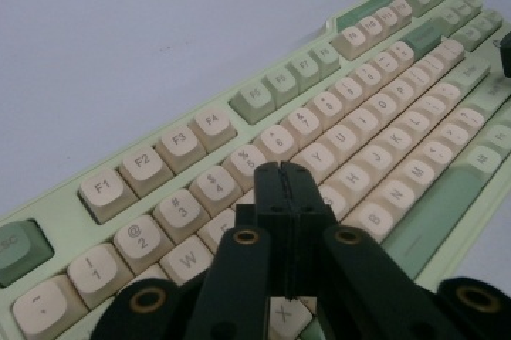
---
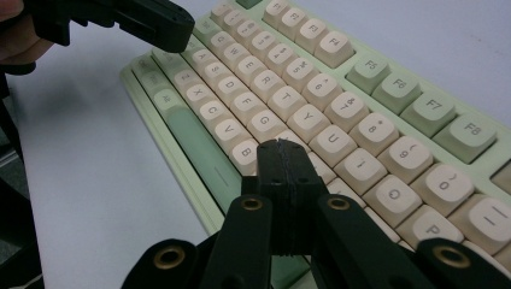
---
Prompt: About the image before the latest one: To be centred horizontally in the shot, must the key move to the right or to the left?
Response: right

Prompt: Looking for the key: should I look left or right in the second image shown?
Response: right

